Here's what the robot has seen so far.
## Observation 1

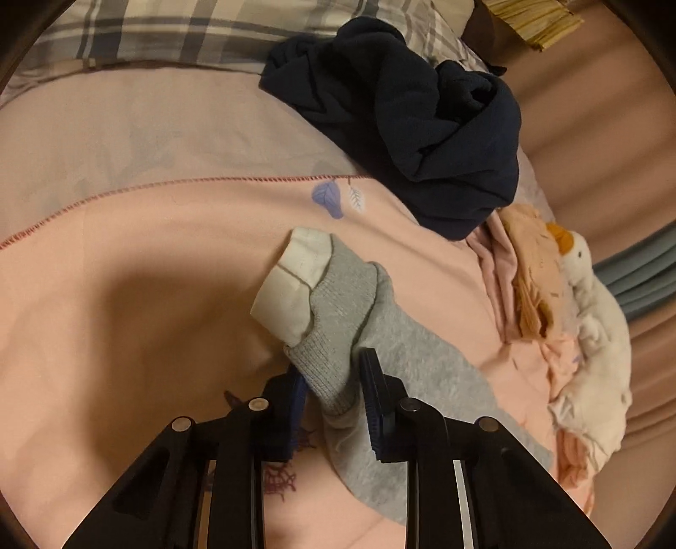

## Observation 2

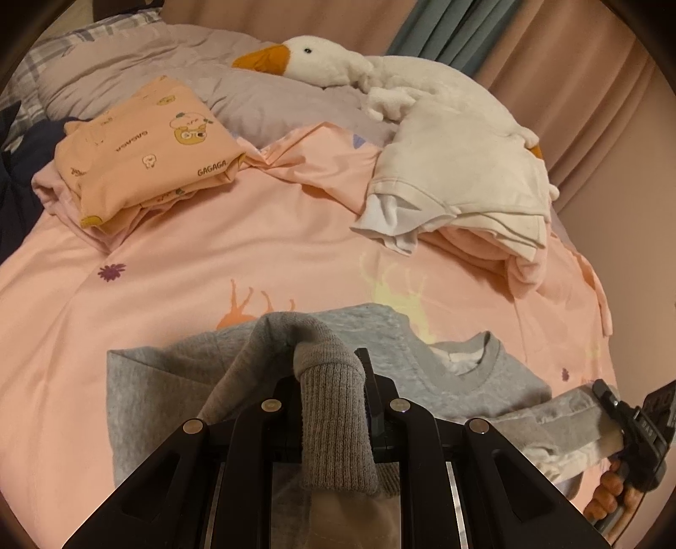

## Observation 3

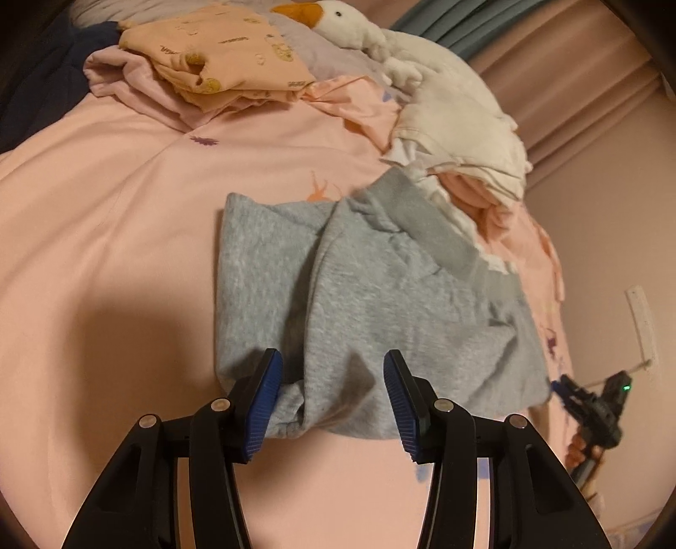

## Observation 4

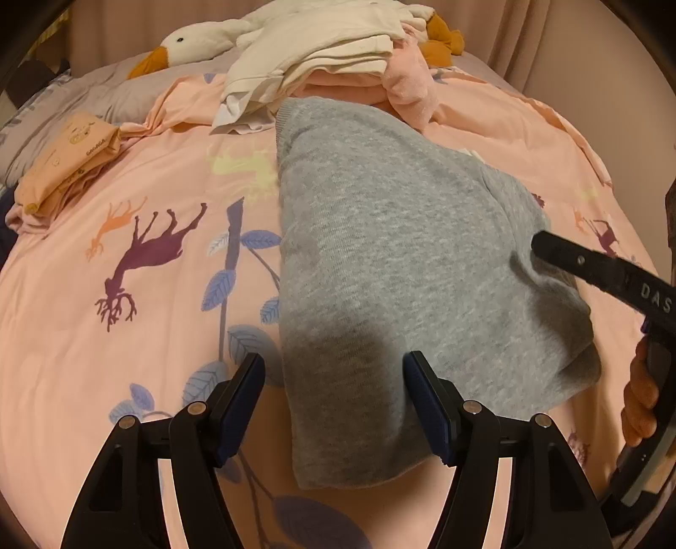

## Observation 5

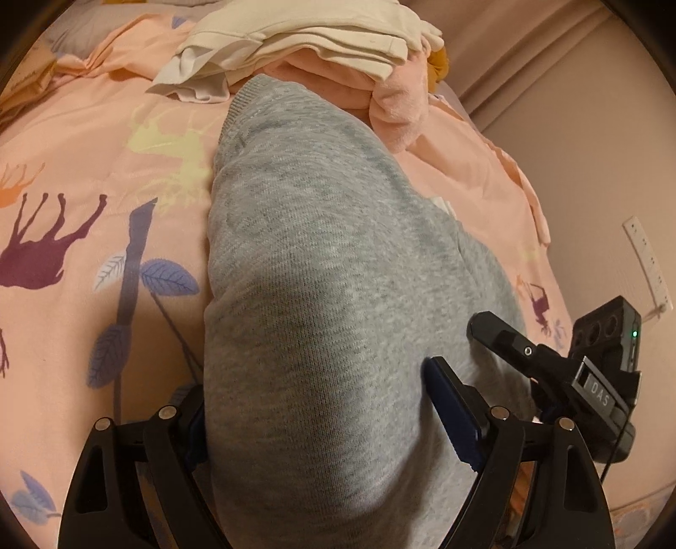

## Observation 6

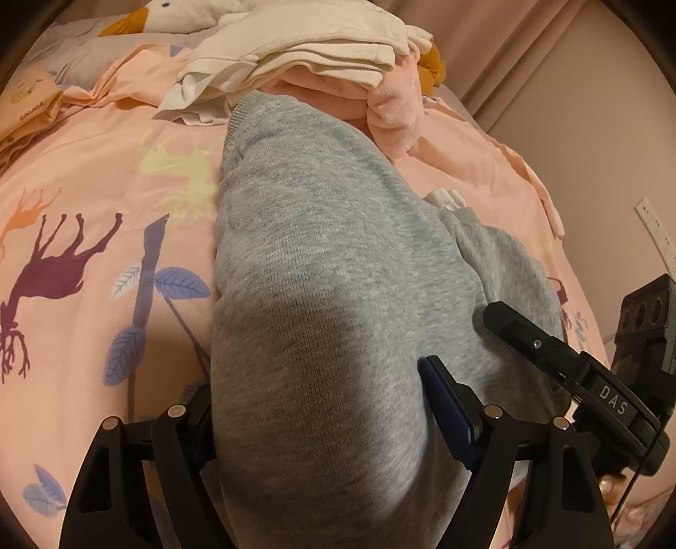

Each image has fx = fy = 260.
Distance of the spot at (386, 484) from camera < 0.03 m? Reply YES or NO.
NO.
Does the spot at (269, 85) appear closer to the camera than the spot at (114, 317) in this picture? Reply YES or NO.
NO.
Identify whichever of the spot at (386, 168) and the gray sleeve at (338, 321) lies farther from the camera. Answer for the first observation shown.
The spot at (386, 168) sits farther back.
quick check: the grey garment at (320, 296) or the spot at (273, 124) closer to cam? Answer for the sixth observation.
The grey garment at (320, 296), by the look of it.
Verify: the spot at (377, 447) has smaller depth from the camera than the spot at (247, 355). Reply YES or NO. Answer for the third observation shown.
NO.
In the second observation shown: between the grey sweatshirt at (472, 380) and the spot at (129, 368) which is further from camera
The grey sweatshirt at (472, 380) is farther.
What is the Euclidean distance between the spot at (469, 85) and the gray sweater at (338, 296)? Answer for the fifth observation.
Around 1.456 m, point to point.
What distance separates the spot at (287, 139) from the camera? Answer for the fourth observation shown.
That's 0.157 m.
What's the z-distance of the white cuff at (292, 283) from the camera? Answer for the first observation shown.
About 0.121 m.
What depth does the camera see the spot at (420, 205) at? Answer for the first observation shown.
0.211 m, roughly.
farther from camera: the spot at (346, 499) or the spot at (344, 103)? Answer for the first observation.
The spot at (344, 103) is further away.
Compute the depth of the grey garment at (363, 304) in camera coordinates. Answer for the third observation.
Roughly 0.157 m.
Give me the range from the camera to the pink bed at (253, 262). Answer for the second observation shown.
Depth: 0.213 m.
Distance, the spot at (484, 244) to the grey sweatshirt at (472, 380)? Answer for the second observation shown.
0.181 m or so.
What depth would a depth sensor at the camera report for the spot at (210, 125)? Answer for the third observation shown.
About 0.174 m from the camera.
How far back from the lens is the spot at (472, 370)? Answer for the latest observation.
Close to 0.127 m.
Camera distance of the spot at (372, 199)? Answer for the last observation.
0.118 m from the camera.
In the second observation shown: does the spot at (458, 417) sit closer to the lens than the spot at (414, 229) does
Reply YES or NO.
YES.
